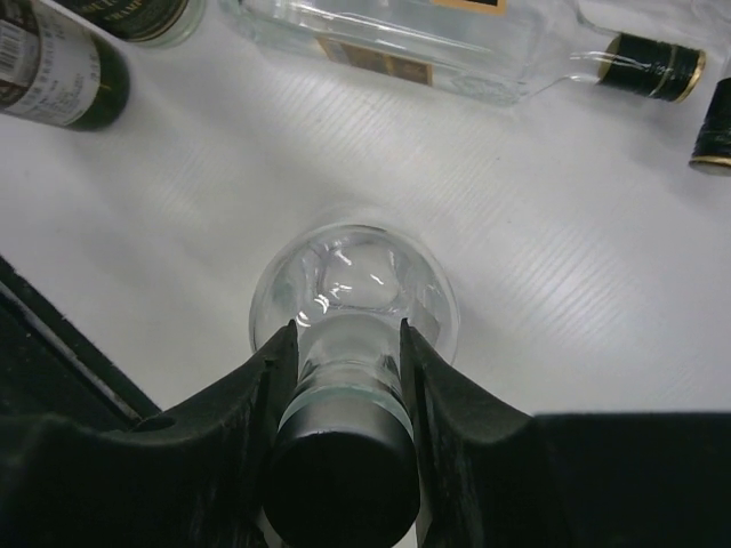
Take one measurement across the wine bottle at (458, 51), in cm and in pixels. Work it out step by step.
Real span ≈ 24.8 cm
Opposite edges: (291, 51), (703, 51)
Span in pixels = 703 − 291 = 412 px
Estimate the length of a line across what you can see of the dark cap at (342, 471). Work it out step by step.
Real span ≈ 2.8 cm
Opposite edges: (267, 471), (417, 471)
Span in pixels = 417 − 267 = 150 px
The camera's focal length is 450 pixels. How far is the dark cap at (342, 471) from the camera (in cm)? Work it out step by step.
Depth = focal length × real span ÷ span in pixels = 450 × 2.8 ÷ 150 = 8.4 cm
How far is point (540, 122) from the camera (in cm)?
29.8
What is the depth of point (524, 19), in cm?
26.2
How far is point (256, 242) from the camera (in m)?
0.34
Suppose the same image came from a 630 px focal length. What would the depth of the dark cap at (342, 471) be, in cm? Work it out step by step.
Depth = focal length × real span ÷ span in pixels = 630 × 2.8 ÷ 150 = 11.8 cm
